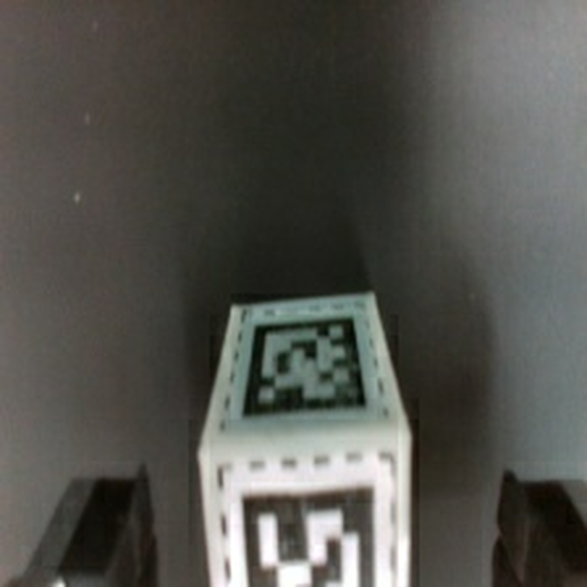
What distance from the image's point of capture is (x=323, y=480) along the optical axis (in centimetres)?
6.1

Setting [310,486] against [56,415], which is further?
[56,415]

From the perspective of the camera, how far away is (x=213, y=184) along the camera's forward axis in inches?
3.26

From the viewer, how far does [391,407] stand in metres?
0.061

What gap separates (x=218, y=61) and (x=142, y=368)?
4.1cm

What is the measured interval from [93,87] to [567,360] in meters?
0.103

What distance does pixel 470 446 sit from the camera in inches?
3.71

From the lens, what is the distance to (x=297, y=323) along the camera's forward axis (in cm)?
8.2

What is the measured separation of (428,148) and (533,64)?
2.1cm

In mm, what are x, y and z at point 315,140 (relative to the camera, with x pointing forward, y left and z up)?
(81, -4, 16)

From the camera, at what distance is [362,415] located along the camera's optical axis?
61 mm

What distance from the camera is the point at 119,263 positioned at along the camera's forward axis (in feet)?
0.282

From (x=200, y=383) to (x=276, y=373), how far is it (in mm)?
27

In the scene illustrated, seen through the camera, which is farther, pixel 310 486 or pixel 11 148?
pixel 11 148

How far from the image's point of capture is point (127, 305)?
0.088 meters

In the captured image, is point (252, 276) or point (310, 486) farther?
point (252, 276)

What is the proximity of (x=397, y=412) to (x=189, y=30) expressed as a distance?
0.176 feet

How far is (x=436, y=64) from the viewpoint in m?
0.078

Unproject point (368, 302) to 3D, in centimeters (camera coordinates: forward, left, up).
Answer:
(8.4, -1.4, -0.2)

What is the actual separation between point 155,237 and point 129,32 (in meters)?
0.022

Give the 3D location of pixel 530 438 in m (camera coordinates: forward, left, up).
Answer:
(0.094, -0.052, -0.019)
